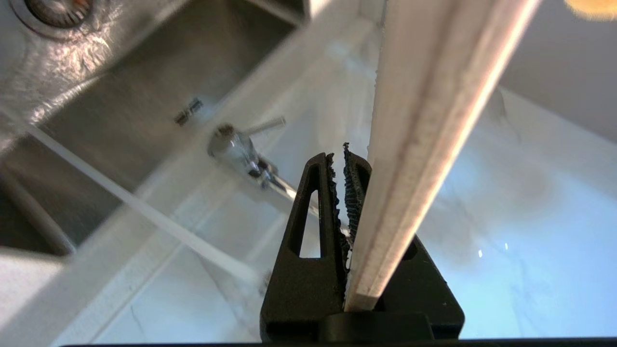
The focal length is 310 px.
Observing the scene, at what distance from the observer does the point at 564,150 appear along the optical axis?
54.5 cm

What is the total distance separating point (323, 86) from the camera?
611 millimetres

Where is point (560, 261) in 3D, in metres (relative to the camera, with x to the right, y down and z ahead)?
(0.392, 0.135, 0.471)

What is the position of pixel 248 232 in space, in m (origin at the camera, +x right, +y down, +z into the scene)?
(-0.096, 0.094, 0.505)

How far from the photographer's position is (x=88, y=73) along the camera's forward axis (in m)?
0.49

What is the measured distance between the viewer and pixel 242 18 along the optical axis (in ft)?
1.78

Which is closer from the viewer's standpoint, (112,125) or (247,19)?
(112,125)

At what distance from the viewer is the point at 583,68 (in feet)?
1.61

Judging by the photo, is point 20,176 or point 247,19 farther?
point 247,19

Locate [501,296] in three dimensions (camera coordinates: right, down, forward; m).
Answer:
(0.288, 0.182, 0.455)

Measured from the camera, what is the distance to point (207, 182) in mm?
529

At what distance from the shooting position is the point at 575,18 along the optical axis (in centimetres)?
45.4

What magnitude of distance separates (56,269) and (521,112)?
0.78 meters

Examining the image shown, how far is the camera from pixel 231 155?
1.445ft

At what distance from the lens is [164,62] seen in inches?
20.11

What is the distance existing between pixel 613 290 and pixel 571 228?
0.10 metres

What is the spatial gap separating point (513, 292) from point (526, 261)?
0.05m

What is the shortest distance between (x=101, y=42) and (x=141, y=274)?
1.213ft

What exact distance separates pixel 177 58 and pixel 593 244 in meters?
0.73

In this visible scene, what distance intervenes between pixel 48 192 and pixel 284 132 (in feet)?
1.20

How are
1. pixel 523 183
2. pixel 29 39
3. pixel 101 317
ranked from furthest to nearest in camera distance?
pixel 523 183, pixel 101 317, pixel 29 39

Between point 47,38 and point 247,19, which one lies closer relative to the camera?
point 47,38

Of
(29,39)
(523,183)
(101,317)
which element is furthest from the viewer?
(523,183)
